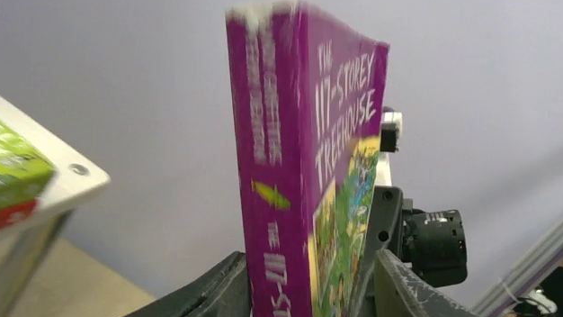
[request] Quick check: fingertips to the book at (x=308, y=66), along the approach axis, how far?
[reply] 0.009 meters
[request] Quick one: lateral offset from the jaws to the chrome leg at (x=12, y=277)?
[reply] 0.250 meters to the left
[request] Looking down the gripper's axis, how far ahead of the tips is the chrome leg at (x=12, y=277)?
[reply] 0.075 meters
